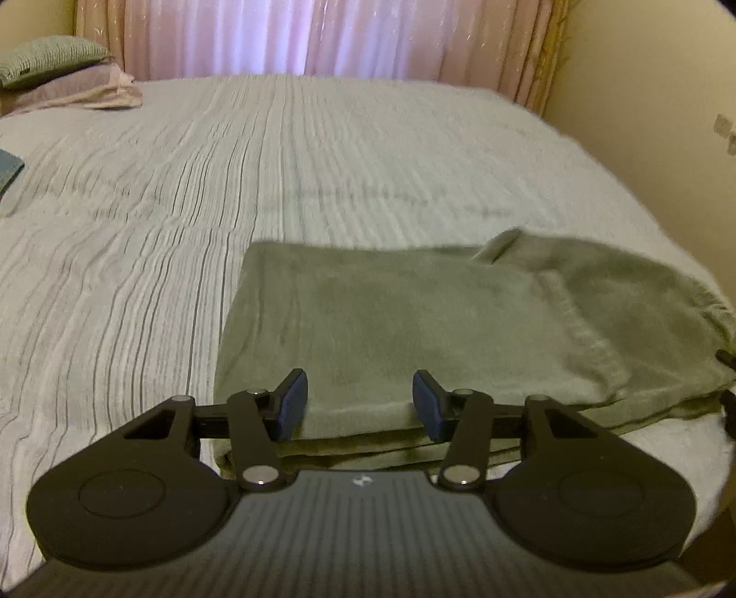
**From the camera's point of view, is point (438, 142) or point (515, 42) farther away?**
Point (515, 42).

**Where along the depth axis is point (648, 404), counting from the camera?**
18.7 cm.

**depth of point (422, 210)**
38.9 cm.

**How far back from the lens is point (534, 369)?**
20.6 cm.

**Find the depth of point (172, 428).**
7.3 cm.

**What is the distance between the camera and point (112, 233)?**
28.1 cm.

**If I drew a straight line from point (534, 369) to point (438, 142), how long would it be?**
51.5 cm.

**Could you work out the distance between point (422, 210) and point (172, 428)?**
36.5 cm.

